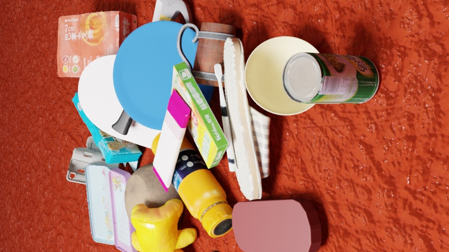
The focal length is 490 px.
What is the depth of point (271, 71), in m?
0.708
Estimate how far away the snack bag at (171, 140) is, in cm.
91.4
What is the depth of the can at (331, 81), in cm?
64.9
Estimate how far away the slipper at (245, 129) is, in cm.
81.6
